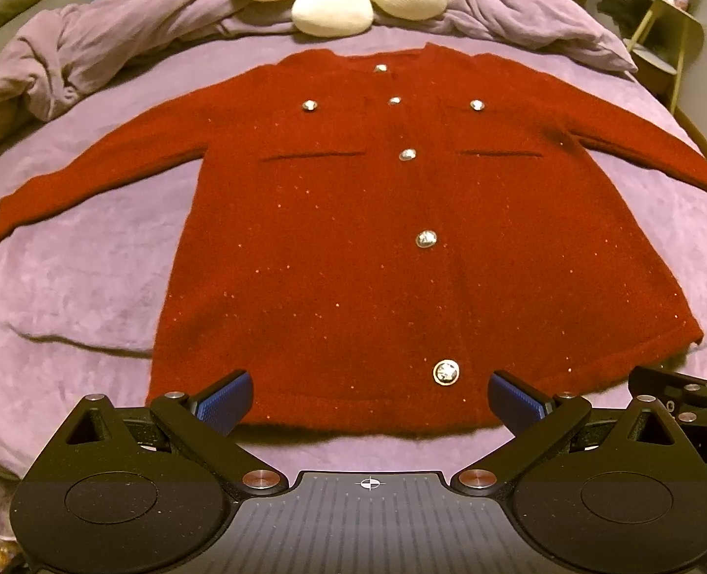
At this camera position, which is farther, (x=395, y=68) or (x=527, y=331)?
(x=395, y=68)

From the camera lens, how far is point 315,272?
0.281m

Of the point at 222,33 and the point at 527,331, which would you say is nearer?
the point at 527,331

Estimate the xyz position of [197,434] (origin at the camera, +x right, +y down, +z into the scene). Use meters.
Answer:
(-0.037, 0.034, 0.075)

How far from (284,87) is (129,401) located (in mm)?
421

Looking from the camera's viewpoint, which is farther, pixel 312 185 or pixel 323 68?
pixel 323 68

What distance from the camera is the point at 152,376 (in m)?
0.249

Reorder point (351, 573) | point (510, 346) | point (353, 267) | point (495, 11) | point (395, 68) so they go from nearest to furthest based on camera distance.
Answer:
point (351, 573) → point (510, 346) → point (353, 267) → point (395, 68) → point (495, 11)

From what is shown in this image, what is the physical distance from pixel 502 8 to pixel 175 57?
689mm

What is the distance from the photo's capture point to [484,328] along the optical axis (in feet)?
0.833

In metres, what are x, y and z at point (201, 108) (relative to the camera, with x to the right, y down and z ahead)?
(-0.213, -0.245, 0.433)

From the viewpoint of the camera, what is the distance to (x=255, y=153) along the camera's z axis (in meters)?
0.361

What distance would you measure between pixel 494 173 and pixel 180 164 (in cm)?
35.8

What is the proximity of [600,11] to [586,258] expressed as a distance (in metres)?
2.445

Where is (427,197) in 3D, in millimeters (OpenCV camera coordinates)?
(66, -81, 318)

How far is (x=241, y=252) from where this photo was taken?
294 mm

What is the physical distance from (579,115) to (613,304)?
30.3cm

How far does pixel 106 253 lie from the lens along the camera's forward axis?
32.2 centimetres

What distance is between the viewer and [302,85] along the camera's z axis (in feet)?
1.457

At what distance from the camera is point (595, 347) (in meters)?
0.242

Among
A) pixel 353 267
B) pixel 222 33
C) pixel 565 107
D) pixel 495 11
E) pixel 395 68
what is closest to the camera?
pixel 353 267

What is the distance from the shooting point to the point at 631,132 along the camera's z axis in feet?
1.274

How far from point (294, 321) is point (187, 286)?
10.2cm
